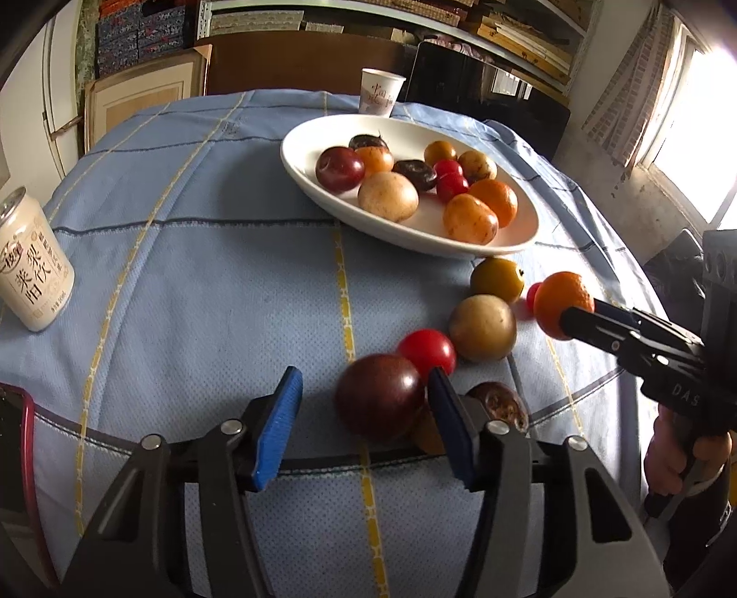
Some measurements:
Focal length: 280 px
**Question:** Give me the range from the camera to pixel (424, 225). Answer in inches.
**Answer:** Approx. 8.7 in.

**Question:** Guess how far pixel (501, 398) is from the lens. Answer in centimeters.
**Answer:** Approx. 13.1 cm.

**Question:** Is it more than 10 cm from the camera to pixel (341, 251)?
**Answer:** Yes.

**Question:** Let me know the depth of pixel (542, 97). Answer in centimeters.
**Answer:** Approx. 95.6 cm.

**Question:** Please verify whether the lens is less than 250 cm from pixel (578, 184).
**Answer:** Yes.

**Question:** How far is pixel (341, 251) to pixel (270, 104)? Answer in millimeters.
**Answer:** Approx. 388 mm.

